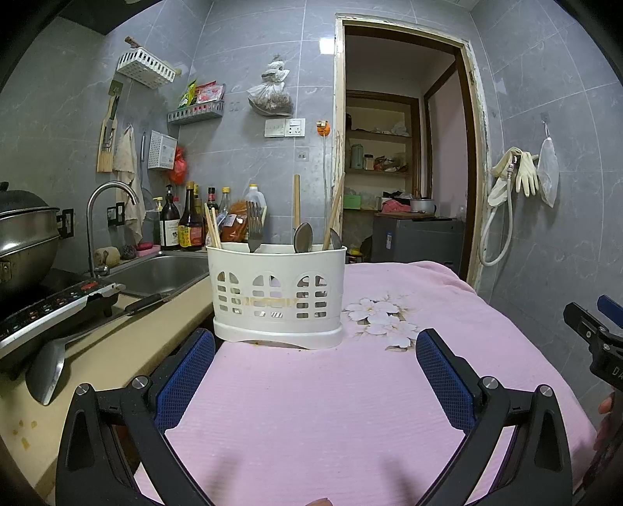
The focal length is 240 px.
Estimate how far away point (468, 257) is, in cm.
103.3
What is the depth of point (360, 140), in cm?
210.1
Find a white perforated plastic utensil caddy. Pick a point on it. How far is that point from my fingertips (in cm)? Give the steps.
Where the fingertips would meet: pixel (312, 324), depth ≈ 13.1 cm
White perforated plastic utensil caddy: pixel (277, 294), depth ≈ 28.2 cm
Forward = object depth - fingertip depth = 28.2 - 13.1 = 15.1 cm
Right of the fingertips ≈ -4.2 cm
Down from the fingertips ≈ 0.3 cm
Straight-line distance = √(forward² + right² + down²) = √(15.1² + (-4.2)² + 0.3²) = 15.7 cm
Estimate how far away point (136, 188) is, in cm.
64.5
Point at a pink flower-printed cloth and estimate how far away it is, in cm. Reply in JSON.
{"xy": [349, 424], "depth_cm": 17.3}
